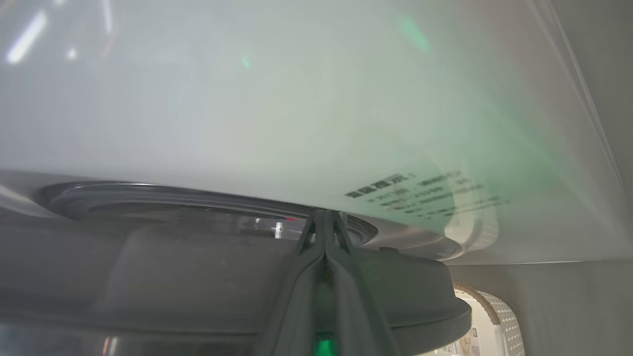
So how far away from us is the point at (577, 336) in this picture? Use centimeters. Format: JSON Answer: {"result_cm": 30.8}
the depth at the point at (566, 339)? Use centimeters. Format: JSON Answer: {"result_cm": 31.5}
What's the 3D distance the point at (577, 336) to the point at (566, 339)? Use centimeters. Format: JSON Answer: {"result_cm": 1.4}
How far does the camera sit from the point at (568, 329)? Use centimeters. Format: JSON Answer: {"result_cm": 31.6}
